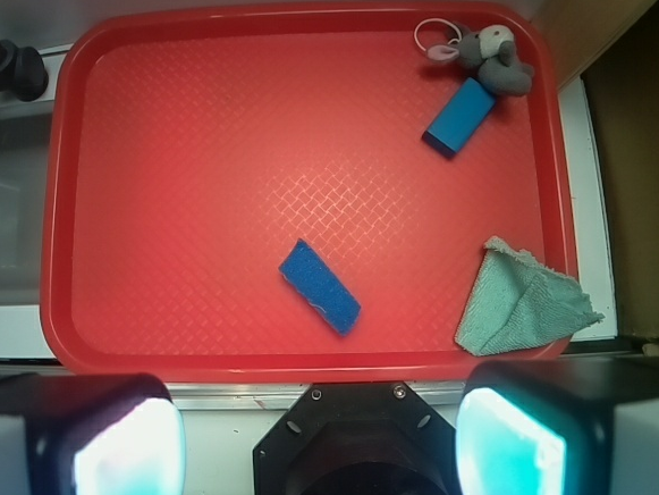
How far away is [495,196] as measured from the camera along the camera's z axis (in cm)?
32.2

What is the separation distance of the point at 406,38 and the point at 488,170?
0.140 m

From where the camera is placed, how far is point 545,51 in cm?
32.8

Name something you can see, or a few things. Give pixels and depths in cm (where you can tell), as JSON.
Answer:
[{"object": "deep blue sponge", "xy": [319, 286], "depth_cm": 29.3}, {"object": "smooth blue block", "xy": [458, 117], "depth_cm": 32.2}, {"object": "red tray", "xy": [303, 18], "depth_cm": 32.5}, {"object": "blue cloth", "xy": [521, 302]}, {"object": "small grey stuffed mouse", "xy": [489, 58], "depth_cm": 31.7}]

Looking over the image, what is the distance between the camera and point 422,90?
333 mm

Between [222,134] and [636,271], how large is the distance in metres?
0.367

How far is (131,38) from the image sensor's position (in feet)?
1.070

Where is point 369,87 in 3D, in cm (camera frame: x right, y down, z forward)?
(3.5, -13.9, 33.1)

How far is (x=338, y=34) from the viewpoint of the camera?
1.104ft

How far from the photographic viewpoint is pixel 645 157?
288 mm

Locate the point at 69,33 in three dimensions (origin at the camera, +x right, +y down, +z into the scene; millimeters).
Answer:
(-249, -208, 329)

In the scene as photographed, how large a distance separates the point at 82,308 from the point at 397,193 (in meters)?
0.284

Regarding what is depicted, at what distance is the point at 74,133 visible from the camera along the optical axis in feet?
1.024

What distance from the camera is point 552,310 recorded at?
0.289 metres

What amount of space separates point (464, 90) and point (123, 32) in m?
0.309
